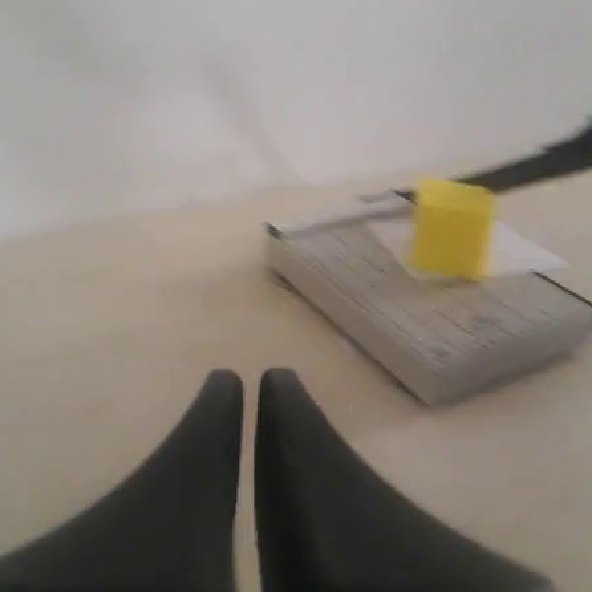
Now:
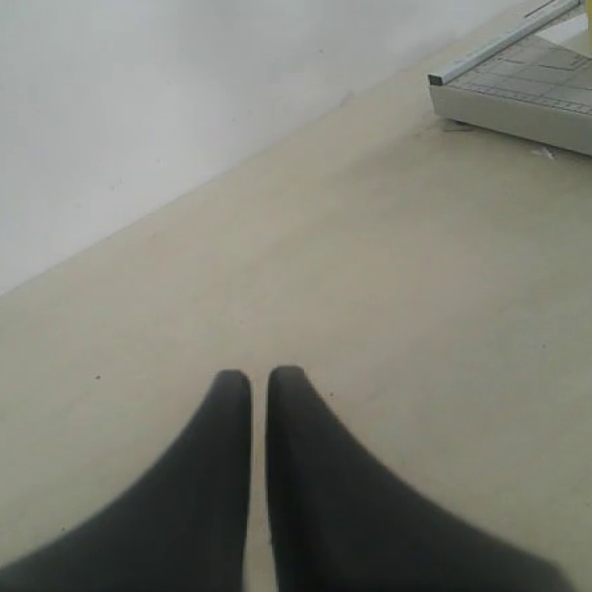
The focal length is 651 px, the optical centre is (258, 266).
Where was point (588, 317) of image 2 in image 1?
hidden
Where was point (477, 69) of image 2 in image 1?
[312, 237]
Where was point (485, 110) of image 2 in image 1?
[308, 282]
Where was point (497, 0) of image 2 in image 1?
[348, 165]
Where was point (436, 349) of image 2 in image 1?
hidden
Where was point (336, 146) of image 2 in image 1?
[164, 257]
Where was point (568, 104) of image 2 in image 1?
[377, 312]
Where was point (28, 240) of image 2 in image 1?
out of view
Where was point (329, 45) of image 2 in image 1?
[188, 154]
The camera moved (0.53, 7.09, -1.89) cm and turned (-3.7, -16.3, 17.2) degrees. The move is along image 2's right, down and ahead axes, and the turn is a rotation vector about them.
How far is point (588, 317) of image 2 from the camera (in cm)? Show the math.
In image 1: hidden, so can't triangulate
Estimated depth ≈ 35.8 cm
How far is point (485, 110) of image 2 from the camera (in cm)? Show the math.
In image 1: (308, 282)
Lens distortion: small
With the camera's turn undone = (308, 282) rotated by (3.7, 16.3, -17.2) degrees = (497, 194)
Parallax in y = 194 - 110 = 84 px
Pixels from centre = 194 - 266 = -72 px
Depth = (focal length * move down - pixels from centre * move ahead) / parallax = (651 * 7.09 - (-72) * (-1.89)) / 84 = (4615.59 - 136.08) / 84 = 4479.51 / 84 = 53.3 cm
